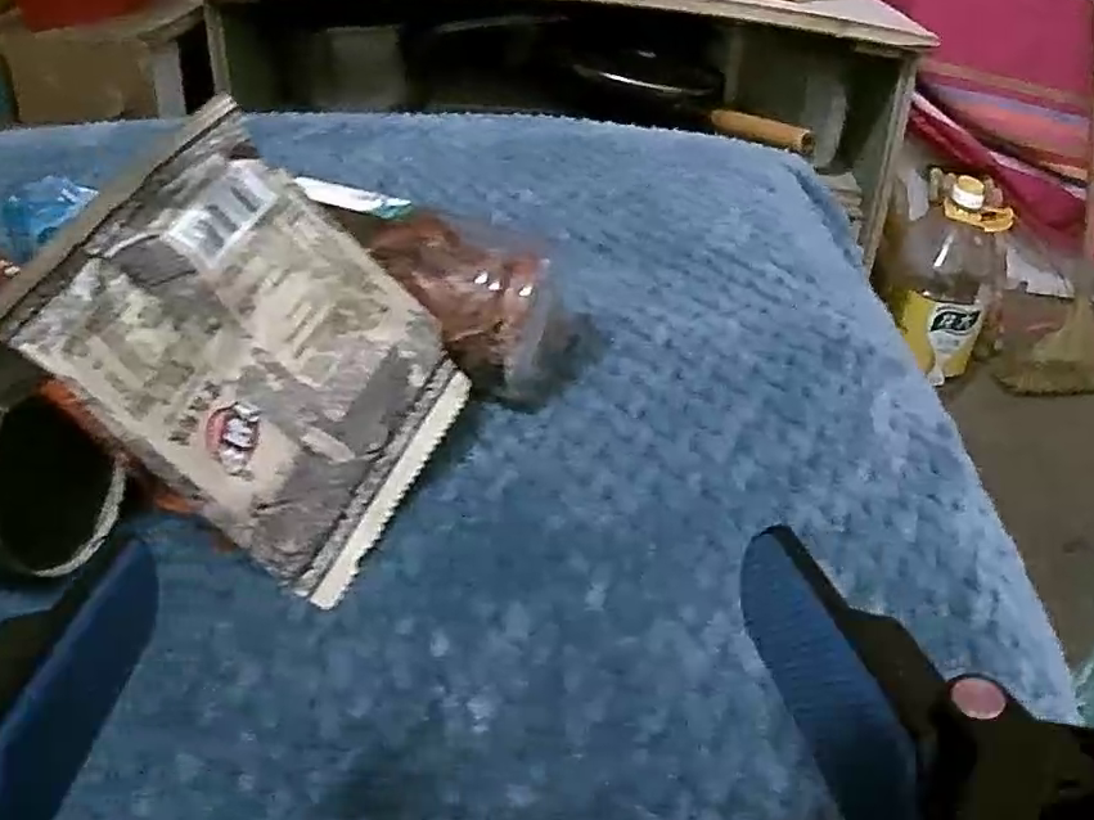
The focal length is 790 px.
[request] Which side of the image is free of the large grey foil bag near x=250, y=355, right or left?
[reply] Right
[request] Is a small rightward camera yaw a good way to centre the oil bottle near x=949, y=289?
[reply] Yes
